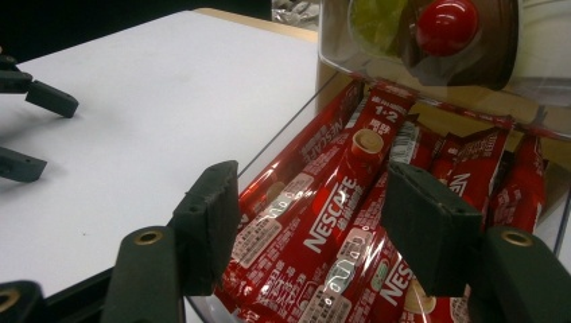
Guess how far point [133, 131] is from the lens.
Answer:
0.284 m
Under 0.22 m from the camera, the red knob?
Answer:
yep
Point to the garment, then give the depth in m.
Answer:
I don't see the garment anywhere in the frame.
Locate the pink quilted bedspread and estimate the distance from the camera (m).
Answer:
I can't tell, because I don't see any pink quilted bedspread.
